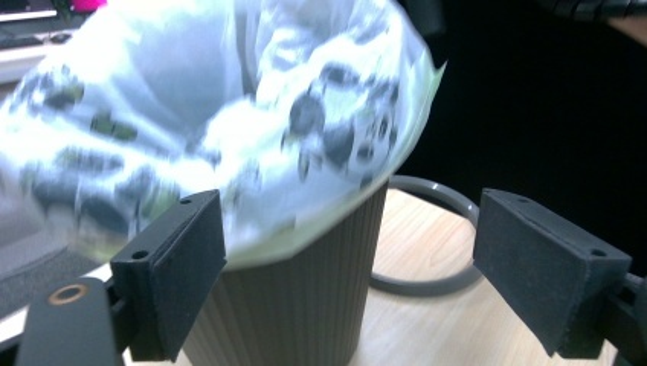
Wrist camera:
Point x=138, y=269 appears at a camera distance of 6.3 centimetres.
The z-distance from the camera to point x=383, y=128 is 16.5 centimetres.
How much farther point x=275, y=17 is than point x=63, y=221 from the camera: 9.7 centimetres.
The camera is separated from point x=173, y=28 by 24.3 centimetres.
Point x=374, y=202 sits 24.0 centimetres from the camera.
